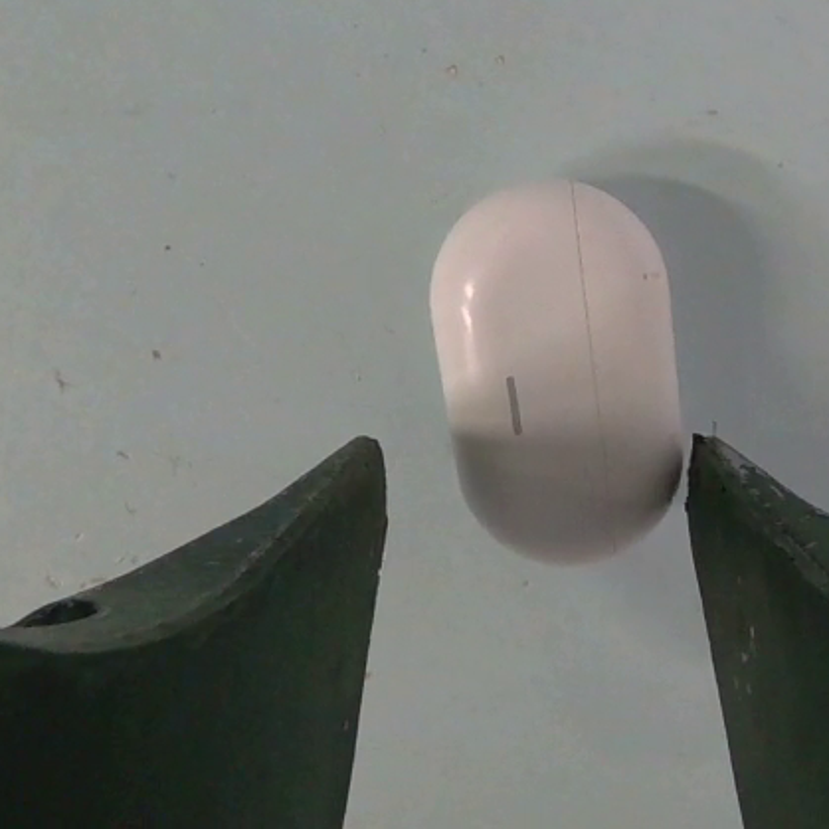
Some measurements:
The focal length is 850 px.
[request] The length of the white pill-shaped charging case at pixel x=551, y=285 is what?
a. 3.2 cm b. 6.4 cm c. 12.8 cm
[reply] b
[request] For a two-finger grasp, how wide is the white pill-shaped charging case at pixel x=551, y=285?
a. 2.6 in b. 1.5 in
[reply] b
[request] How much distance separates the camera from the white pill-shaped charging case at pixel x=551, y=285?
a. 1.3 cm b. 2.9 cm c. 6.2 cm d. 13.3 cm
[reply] d
